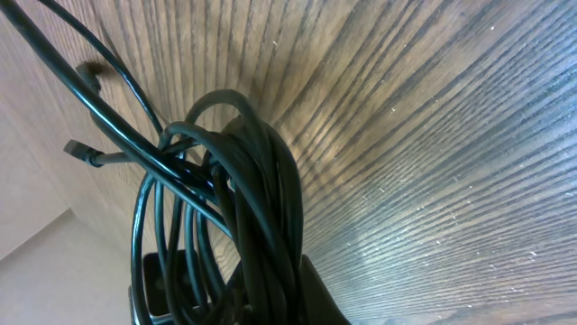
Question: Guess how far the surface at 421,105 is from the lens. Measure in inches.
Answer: 4.3 in

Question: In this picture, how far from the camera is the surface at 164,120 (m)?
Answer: 0.209 m

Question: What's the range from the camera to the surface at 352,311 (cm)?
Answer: 27.0 cm

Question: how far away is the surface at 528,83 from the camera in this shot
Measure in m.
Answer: 0.089 m

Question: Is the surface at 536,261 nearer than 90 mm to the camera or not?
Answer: no

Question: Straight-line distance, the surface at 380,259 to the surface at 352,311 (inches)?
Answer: 4.3 in

